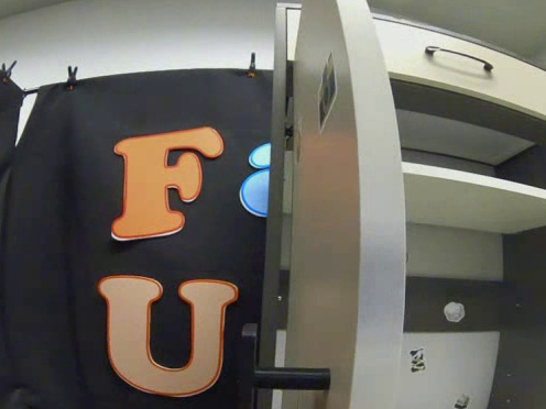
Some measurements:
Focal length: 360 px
The range from the camera to the dark handle at x=459, y=56 is 9.4in.
In camera coordinates, the surface at x=474, y=88 has a depth of 8.9in.
The distance between the camera and the surface at x=415, y=132 comes out to 12.2in.
In this photo, of the surface at x=366, y=92 and the surface at x=83, y=91, the one closer to the camera is the surface at x=366, y=92.
Along the camera's viewing axis, the surface at x=32, y=188 is 24.9in out.
From where the picture was taken, the surface at x=62, y=405 is about 20.0in away.
